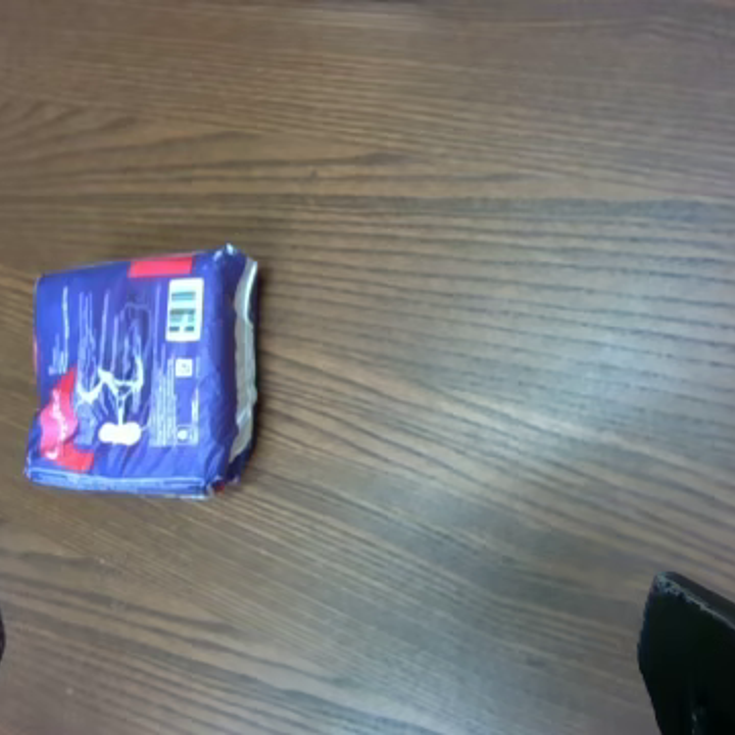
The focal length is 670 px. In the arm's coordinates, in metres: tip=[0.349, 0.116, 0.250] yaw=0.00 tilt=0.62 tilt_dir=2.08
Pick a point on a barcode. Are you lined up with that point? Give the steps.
Barcode: at (184, 286)
Going straight down, the gripper lands at: (484, 486)
Error right in the picture ≈ -0.145 m
Error up in the picture ≈ 0.101 m
Picture right, in the arm's axes = (cos(yaw), sin(yaw)) = (cos(0.00), sin(0.00)) = (1.000, 0.000)
Picture up, in the arm's axes = (-sin(yaw), cos(yaw)) = (0.000, 1.000)
Move = error right × picture right + error up × picture up = -0.145 × (1.000, 0.000) + 0.101 × (0.000, 1.000) = (-0.145, 0.101) m
Target = tip + move = (0.349, 0.116) + (-0.145, 0.101) = (0.204, 0.217) m
Length of the move = √((-0.145)² + 0.101²) = 0.177 m
Lined up (within 0.02 m)? 0.177 ≥ 0.02, so no
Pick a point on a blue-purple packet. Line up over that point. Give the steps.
Blue-purple packet: at (143, 427)
Going straight down, the gripper lands at: (484, 486)
Error right in the picture ≈ -0.163 m
Error up in the picture ≈ 0.028 m
Picture right, in the arm's axes = (cos(yaw), sin(yaw)) = (cos(0.00), sin(0.00)) = (1.000, 0.000)
Picture up, in the arm's axes = (-sin(yaw), cos(yaw)) = (0.000, 1.000)
Move = error right × picture right + error up × picture up = -0.163 × (1.000, 0.000) + 0.028 × (0.000, 1.000) = (-0.163, 0.028) m
Target = tip + move = (0.349, 0.116) + (-0.163, 0.028) = (0.186, 0.144) m
Length of the move = √((-0.163)² + 0.028²) = 0.165 m
Lined up already (within 0.02 m)? 0.165 ≥ 0.02, so no
